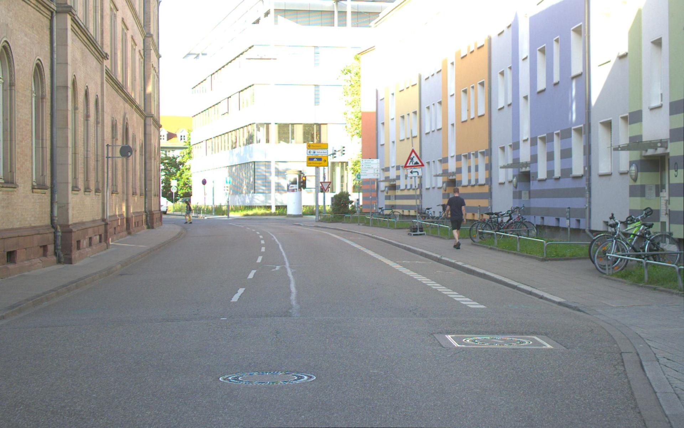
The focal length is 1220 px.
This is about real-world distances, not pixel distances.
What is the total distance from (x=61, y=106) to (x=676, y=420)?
22047mm

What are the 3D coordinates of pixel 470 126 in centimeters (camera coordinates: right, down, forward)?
(573, -365, 5362)

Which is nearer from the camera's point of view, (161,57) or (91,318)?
(91,318)

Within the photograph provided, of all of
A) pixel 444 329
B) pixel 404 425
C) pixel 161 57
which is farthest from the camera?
pixel 161 57

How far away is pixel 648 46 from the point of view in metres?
27.8

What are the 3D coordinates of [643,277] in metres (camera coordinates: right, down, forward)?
(5.39, 1.19, 21.66)

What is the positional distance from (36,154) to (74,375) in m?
16.2

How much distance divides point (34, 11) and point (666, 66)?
13.7 m

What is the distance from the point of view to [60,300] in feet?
65.0

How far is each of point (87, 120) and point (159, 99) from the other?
33368 millimetres

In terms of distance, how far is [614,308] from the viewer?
17292mm

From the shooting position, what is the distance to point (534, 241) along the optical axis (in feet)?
111

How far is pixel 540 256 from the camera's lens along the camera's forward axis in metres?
29.1

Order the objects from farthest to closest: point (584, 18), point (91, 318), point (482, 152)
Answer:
point (482, 152)
point (584, 18)
point (91, 318)

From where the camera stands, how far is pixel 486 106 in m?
50.6

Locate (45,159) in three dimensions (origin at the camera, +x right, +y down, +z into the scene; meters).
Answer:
(-6.63, -1.12, 27.50)

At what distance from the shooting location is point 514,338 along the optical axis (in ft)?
43.5

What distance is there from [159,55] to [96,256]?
34606 millimetres

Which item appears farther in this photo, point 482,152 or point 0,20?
point 482,152

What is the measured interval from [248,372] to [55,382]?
1.59 meters

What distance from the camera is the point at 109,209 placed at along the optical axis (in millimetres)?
36591

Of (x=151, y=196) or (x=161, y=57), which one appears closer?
(x=151, y=196)

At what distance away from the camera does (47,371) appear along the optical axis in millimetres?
10460
